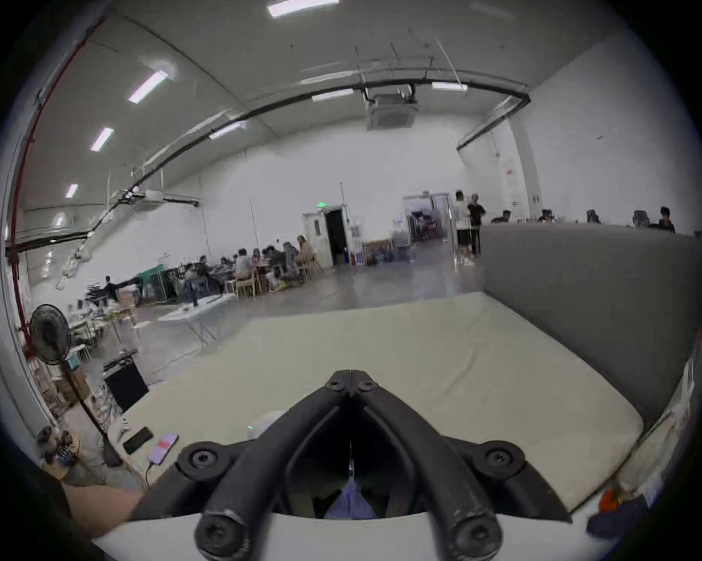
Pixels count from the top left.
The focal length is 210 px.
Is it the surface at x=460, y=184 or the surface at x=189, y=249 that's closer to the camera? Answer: The surface at x=460, y=184.
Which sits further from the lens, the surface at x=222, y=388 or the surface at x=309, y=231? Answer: The surface at x=309, y=231.
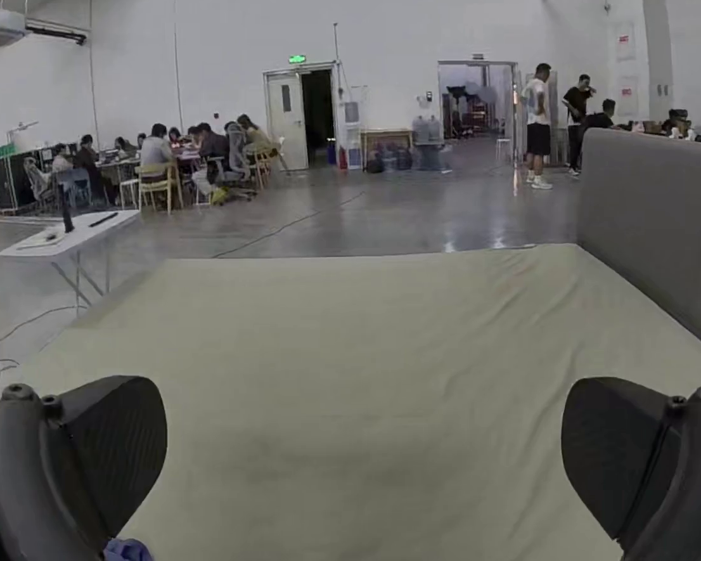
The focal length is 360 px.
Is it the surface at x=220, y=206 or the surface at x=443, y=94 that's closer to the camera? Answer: The surface at x=220, y=206.
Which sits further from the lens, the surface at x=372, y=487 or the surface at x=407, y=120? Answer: The surface at x=407, y=120.
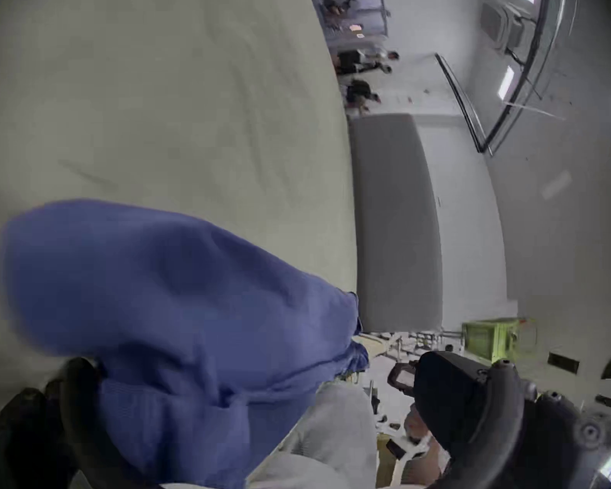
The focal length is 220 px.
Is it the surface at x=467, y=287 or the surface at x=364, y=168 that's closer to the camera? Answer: The surface at x=364, y=168.
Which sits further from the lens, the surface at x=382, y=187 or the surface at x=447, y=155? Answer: The surface at x=447, y=155.
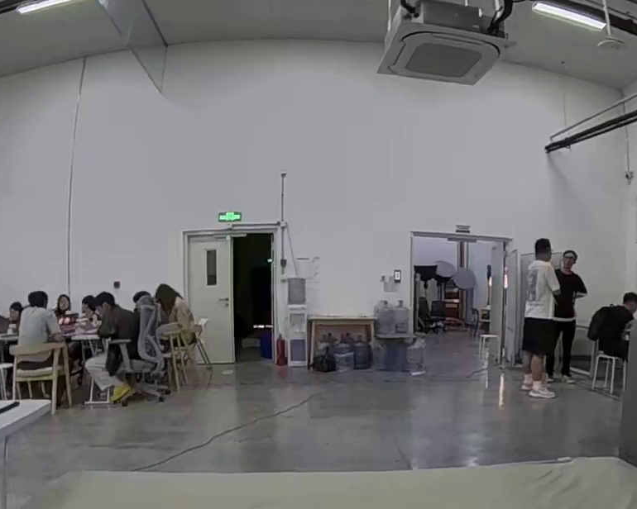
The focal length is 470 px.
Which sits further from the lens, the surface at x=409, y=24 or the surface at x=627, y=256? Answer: The surface at x=627, y=256.
